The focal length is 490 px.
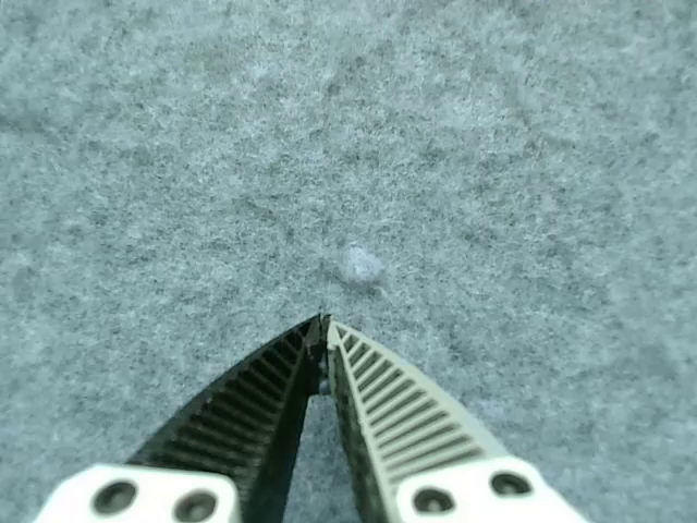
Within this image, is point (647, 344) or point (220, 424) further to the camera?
point (647, 344)

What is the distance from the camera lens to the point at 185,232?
0.138 meters

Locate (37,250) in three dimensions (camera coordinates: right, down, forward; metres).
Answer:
(-0.089, -0.003, 0.140)

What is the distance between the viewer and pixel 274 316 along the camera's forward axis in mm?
136

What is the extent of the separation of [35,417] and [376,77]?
13.5 centimetres

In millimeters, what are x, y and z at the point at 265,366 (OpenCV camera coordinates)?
(-18, 23, 106)

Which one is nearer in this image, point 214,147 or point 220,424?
point 220,424

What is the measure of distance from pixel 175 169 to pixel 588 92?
0.117m

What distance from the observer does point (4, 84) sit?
0.471ft

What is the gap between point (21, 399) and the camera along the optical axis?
0.138 m

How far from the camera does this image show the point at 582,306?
13.2 cm

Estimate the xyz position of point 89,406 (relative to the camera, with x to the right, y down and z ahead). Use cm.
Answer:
(-7.2, 4.1, 13.7)

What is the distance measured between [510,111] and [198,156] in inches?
3.46

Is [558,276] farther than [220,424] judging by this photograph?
Yes

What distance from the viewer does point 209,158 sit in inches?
5.48

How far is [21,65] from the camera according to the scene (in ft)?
0.471

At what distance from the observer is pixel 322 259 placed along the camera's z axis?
0.136m

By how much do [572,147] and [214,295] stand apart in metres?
0.107

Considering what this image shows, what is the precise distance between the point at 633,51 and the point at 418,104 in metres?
0.060

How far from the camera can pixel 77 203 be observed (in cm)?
14.0

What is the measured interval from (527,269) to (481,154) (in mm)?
34
